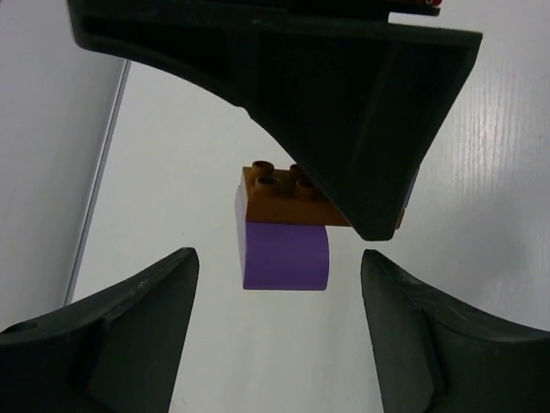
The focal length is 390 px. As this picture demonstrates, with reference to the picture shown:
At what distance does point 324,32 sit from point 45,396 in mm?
93

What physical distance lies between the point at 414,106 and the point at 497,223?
213 mm

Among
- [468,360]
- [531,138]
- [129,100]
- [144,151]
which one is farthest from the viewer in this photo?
[129,100]

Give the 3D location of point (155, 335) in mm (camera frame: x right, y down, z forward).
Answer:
(-34, 36, 108)

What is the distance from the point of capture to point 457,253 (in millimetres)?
290

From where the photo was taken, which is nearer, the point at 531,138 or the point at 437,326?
the point at 437,326

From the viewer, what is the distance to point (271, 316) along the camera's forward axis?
36.2cm

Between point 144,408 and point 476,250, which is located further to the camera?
point 476,250

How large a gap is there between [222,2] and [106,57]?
64.5cm

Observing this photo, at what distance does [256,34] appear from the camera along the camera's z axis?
8.9 centimetres

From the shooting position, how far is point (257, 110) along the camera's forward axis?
0.103 metres

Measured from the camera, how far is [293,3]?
0.300 feet

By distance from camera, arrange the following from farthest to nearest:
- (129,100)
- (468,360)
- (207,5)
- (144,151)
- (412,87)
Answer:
(129,100), (144,151), (412,87), (207,5), (468,360)

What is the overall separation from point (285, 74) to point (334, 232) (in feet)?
0.859

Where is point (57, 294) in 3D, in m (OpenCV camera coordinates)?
(-0.320, 0.129, 0.576)

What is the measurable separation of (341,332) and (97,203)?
1.326 feet

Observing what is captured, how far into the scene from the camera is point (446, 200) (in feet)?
1.000

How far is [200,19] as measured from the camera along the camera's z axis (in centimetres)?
8.5

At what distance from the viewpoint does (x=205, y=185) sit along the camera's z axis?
1.482ft

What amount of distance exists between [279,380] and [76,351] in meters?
0.302

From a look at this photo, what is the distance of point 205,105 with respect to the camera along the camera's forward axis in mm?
487

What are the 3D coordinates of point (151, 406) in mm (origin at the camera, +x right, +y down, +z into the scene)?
(-34, 55, 105)

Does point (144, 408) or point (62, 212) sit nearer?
point (144, 408)
